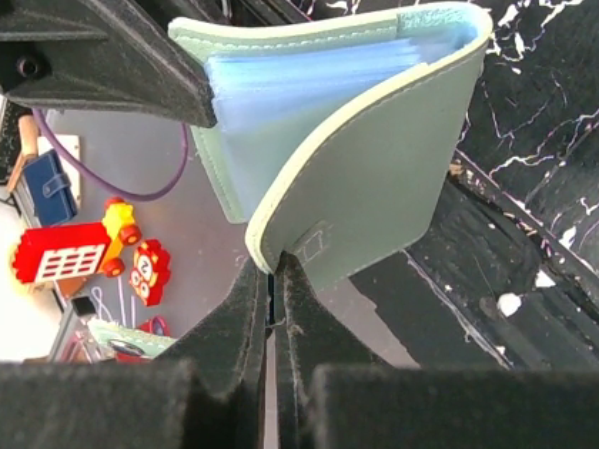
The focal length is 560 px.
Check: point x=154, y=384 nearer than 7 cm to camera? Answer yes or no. Yes
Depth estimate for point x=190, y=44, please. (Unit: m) 0.139
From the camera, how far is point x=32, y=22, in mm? 157
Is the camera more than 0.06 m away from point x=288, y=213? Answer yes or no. Yes
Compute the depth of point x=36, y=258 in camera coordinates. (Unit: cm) 62.9
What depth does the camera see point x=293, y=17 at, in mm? 480
